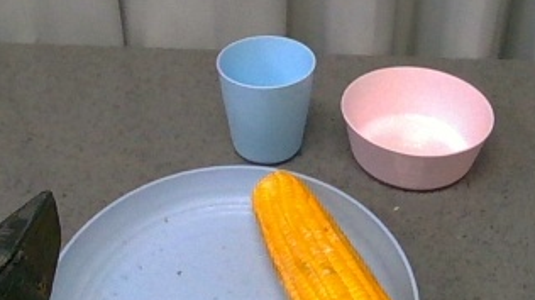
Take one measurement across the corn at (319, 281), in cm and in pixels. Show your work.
Real size ≈ 4.8 cm
Endpoints: (289, 299), (361, 258)
Size in pixels = √((361 - 289)² + (299 - 258)²) = 83 px
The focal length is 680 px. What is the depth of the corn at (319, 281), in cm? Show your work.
Distance = focal length × real size / size in pixels = 680 × 4.8 / 83 = 39.3 cm
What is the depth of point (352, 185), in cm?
52.6
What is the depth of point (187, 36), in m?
0.708
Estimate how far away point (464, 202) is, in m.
0.507
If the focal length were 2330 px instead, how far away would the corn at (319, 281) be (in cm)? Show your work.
Distance = focal length × real size / size in pixels = 2330 × 4.8 / 83 = 134.7 cm
